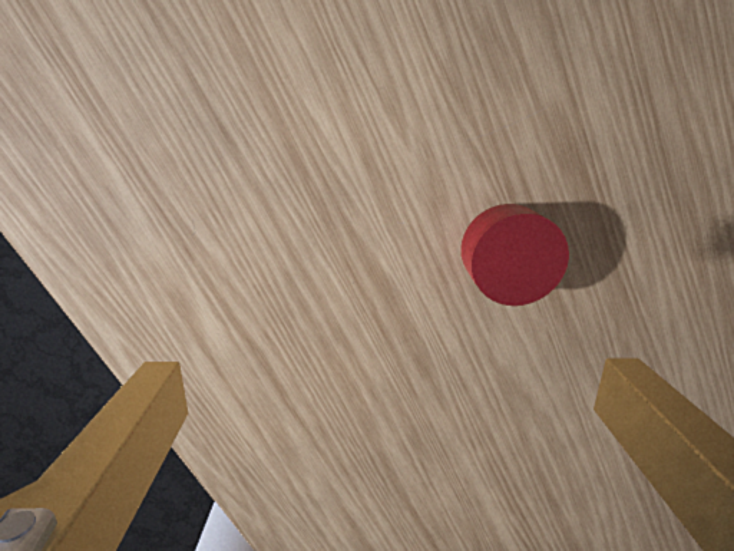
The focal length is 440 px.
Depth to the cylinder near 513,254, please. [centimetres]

Roughly 20.9 centimeters

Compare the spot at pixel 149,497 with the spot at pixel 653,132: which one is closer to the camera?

The spot at pixel 653,132

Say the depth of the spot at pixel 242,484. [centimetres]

Roughly 28.9 centimeters

